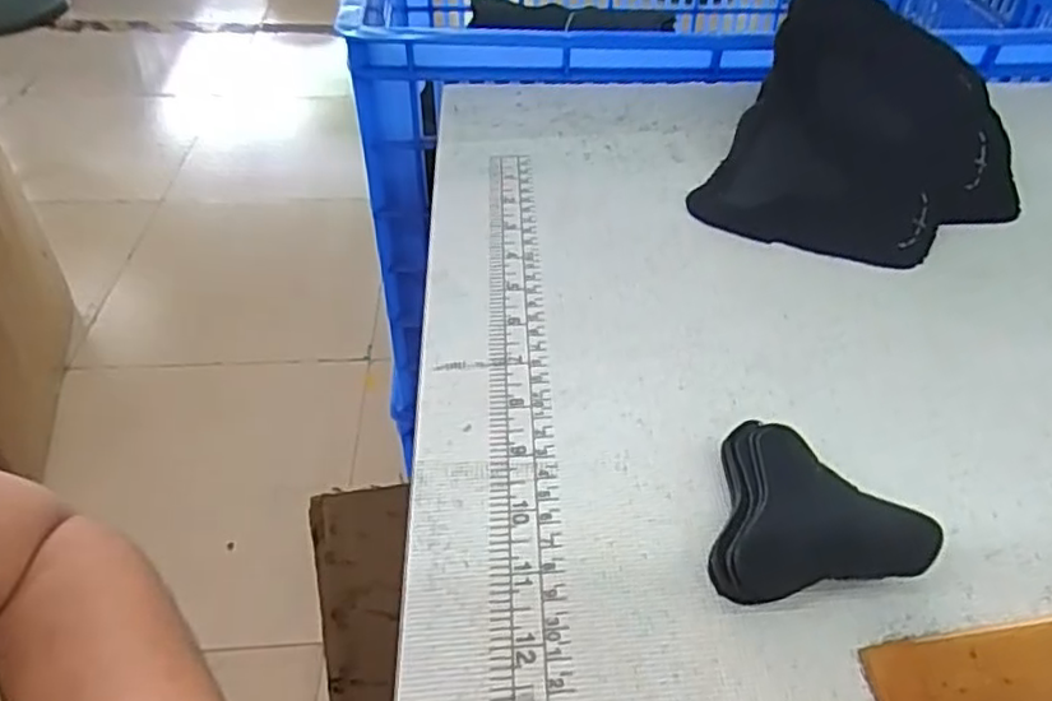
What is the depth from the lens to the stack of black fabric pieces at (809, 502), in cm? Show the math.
Edge pixels: (712, 544), (943, 544)
Real size parallel to the image plane ≈ 8.5 cm
Apparent size = 943 - 712 = 231 px
Focal length ≈ 790 px
Distance from the camera = focal length · real size / apparent size = 790 · 8.5 / 231 = 29.1 cm
